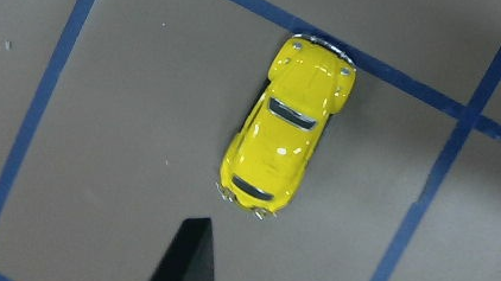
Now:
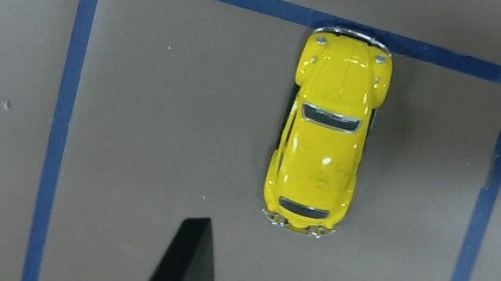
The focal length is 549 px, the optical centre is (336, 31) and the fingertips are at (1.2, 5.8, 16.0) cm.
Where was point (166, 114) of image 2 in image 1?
[149, 83]
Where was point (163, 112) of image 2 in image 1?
[146, 80]
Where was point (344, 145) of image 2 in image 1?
[298, 140]
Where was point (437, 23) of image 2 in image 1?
[402, 50]
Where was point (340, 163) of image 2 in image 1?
[291, 155]
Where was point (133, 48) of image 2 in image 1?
[131, 18]
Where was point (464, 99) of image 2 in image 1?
[413, 121]
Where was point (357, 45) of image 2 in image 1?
[328, 56]
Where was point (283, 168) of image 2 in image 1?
[241, 150]
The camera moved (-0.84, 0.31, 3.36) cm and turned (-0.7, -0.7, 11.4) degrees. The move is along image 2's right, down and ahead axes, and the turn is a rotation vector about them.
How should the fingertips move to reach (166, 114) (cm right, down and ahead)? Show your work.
Same point in image 1: (149, 83)
Lens distortion: small
Without the rotation = (149, 83) rotated by (0.7, 0.7, -11.4) degrees = (170, 111)
Disparity in x = 170 − 166 = 4 px, too small to triangulate
Estimated depth ≈ 28.0 cm
Right of the camera = (x − centre x) × depth / focal length = (166 − 336) × 28.0 / 549 = -8.7 cm
Down from the camera = (y − centre y) × depth / focal length = (114 − 31) × 28.0 / 549 = 4.2 cm
From the fingertips = (right, down, depth) − fingertips = (-8.7, 4.2, 28.0) − (1.2, 5.8, 16.0) = (-9.9, -1.6, 12.0) cm
If I closed now, would that point be between the fingertips? no
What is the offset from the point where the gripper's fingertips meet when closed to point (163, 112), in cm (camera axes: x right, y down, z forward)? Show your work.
Same point in image 1: (146, 80)
Lens distortion: small
Without the rotation = (146, 80) rotated by (0.7, 0.7, -11.4) degrees = (166, 109)
Disparity in x = 166 − 163 = 3 px, too small to triangulate
Estimated depth ≈ 28.0 cm
Right of the camera = (x − centre x) × depth / focal length = (163 − 336) × 28.0 / 549 = -8.8 cm
Down from the camera = (y − centre y) × depth / focal length = (112 − 31) × 28.0 / 549 = 4.1 cm
From the fingertips = (right, down, depth) − fingertips = (-8.8, 4.1, 28.0) − (1.2, 5.8, 16.0) = (-10.0, -1.7, 12.0) cm
If I closed now, would that point be between the fingertips? no
